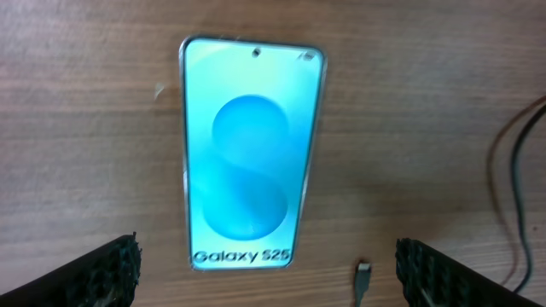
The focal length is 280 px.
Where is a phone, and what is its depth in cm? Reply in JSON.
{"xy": [252, 82], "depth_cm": 14.2}
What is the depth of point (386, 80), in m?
0.163
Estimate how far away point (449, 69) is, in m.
0.167
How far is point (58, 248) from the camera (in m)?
0.172
